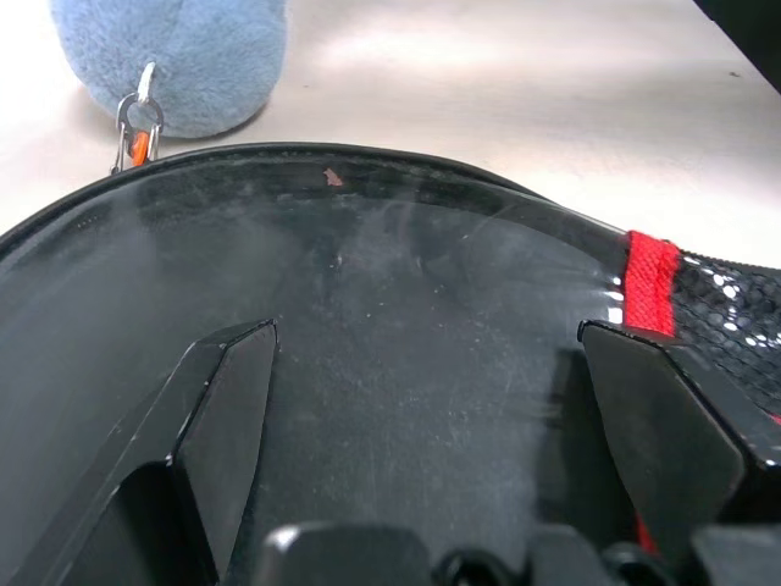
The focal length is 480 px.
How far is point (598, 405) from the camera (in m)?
0.101
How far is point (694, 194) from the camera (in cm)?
16.3
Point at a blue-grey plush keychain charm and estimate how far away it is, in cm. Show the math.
Pixel: (215, 51)
Edge pixels: (72, 68), (280, 68)
Apparent size = 280 - 72 = 208 px
True size: about 6.6 cm
Depth = focal length * true size / apparent size = 480 * 6.6 / 208 = 15.2 cm
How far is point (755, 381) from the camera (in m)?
0.099
